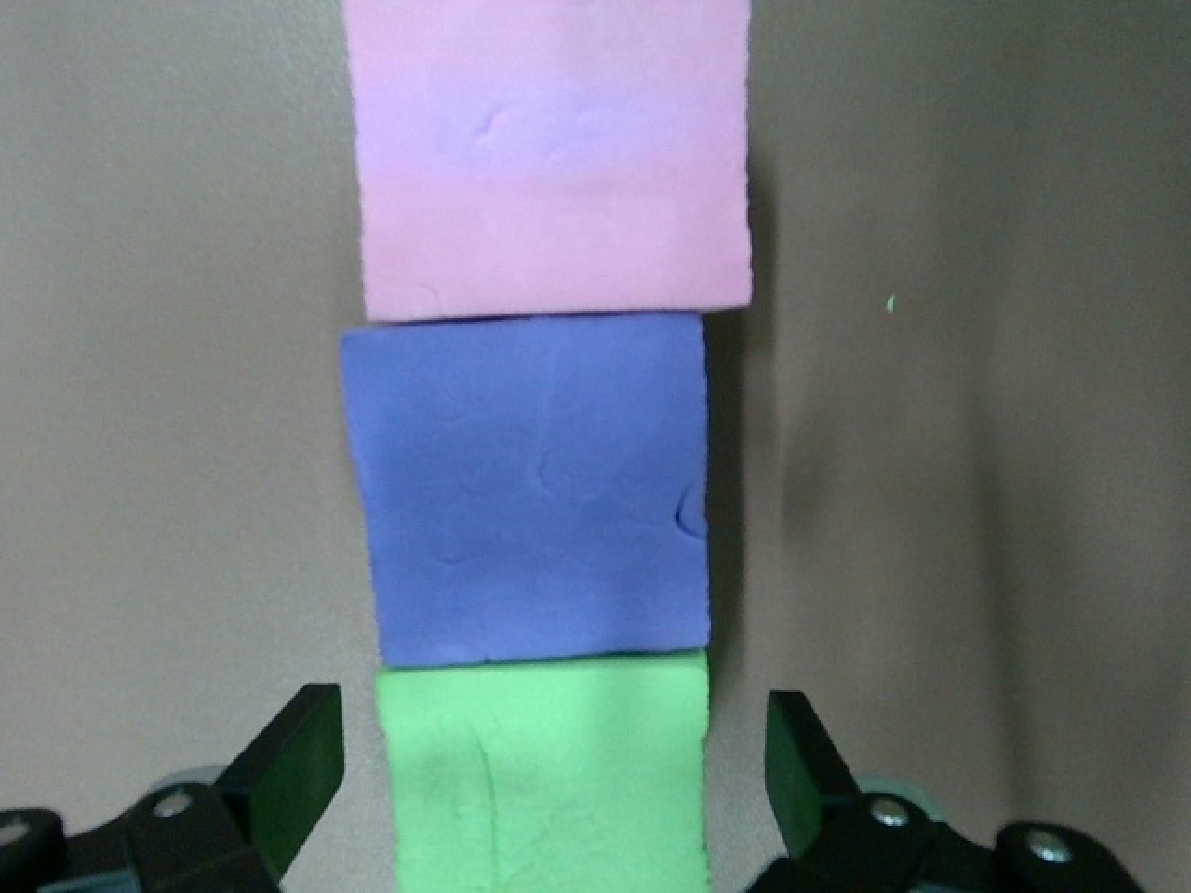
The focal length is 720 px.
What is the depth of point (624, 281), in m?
0.112
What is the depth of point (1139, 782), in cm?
19.1
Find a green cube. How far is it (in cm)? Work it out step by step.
Pixel: (542, 771)
Edges: (390, 775), (703, 772)
Size in pixels = √((703 − 390)² + (775 − 772)²) = 313 px
Physical size ≈ 5.5 cm
Distance from the camera = focal length × physical size ÷ size in pixels = 720 × 5.5 ÷ 313 = 12.7 cm
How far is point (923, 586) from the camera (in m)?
0.182
